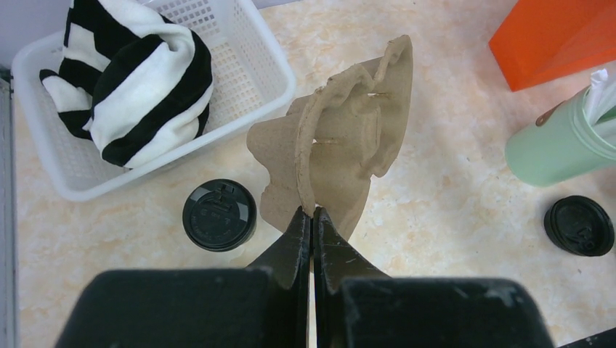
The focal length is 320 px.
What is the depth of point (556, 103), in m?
0.569
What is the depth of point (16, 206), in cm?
49.7
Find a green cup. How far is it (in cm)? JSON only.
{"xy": [557, 150], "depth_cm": 43.7}
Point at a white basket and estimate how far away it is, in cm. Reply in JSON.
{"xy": [253, 74], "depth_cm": 55.6}
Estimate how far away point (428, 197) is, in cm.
51.2
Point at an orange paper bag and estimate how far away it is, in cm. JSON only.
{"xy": [553, 40], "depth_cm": 48.1}
